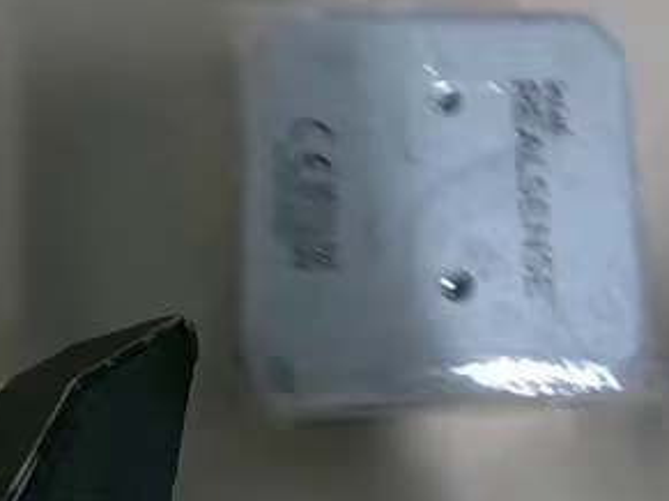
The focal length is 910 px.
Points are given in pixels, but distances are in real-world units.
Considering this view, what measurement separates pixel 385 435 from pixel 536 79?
0.148 ft

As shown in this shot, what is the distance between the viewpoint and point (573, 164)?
3.78 inches

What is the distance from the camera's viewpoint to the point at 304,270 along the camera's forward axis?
92 millimetres

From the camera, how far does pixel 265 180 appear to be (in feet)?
0.310

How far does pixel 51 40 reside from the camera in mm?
121

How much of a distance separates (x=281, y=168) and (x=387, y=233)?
0.013 meters

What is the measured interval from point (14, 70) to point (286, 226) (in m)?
0.049

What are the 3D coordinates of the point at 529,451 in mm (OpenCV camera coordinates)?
(24, 25, 109)

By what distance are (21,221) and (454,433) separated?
0.058m

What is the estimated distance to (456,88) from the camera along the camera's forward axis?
0.317ft

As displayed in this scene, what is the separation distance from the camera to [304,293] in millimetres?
92

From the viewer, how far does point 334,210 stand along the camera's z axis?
0.305ft

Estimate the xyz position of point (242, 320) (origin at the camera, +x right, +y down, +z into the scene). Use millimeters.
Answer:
(-10, 8, 107)

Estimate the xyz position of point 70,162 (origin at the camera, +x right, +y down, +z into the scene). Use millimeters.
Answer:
(-32, -11, 116)

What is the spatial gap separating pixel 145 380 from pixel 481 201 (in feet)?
0.124

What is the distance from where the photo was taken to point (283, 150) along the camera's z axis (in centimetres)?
9.5

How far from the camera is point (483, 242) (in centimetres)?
9.3
